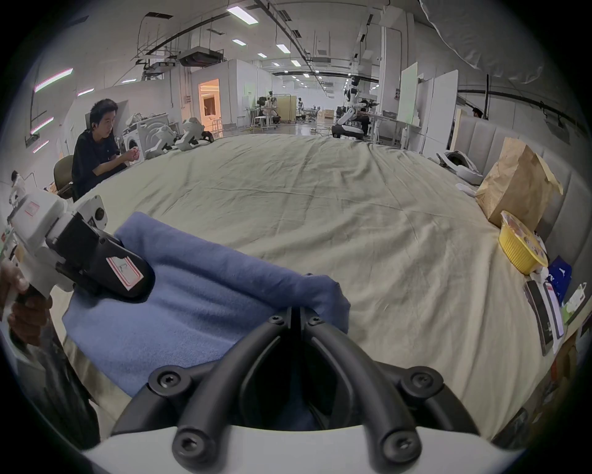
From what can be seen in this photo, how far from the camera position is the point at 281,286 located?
0.389 ft

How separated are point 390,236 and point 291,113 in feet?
23.148

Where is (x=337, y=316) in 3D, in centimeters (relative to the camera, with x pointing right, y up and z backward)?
(2.8, -5.4, -11.1)

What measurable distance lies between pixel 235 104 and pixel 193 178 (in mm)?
6990

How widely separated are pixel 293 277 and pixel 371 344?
85mm

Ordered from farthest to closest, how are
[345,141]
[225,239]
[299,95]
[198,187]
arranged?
[299,95] → [345,141] → [198,187] → [225,239]

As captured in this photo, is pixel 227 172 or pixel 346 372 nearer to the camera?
pixel 346 372

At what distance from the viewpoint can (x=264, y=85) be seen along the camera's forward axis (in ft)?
16.376

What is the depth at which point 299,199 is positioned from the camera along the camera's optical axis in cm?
28.0

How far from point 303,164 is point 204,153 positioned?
1.428 ft

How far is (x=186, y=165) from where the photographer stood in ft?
1.478

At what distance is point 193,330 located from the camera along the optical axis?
11.5cm

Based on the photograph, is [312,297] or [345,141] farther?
[345,141]

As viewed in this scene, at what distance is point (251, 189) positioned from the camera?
302 millimetres

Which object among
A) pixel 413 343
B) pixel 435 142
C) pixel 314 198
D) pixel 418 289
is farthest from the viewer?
pixel 435 142

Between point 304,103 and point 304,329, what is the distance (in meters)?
7.241

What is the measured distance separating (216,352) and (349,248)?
16.9 centimetres

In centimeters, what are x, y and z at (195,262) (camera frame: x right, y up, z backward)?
(-9.0, -2.3, -14.0)

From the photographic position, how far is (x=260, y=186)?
0.312 metres

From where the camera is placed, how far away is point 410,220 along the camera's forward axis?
25.0cm

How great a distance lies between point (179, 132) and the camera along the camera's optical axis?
196.36 inches

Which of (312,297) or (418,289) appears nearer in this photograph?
(312,297)

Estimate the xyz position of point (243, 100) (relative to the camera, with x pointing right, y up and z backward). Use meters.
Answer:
(-1.991, 5.139, -5.108)
